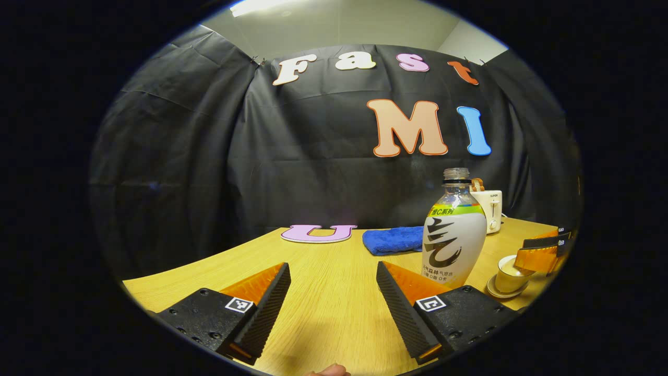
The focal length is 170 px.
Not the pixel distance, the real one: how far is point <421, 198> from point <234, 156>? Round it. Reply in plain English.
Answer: The direct distance between point <421, 198> and point <234, 156> works out to 0.92 m.
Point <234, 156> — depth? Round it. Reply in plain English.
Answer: Point <234, 156> has a depth from the camera of 0.70 m.
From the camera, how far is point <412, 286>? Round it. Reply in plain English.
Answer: Point <412, 286> has a depth from the camera of 0.09 m.
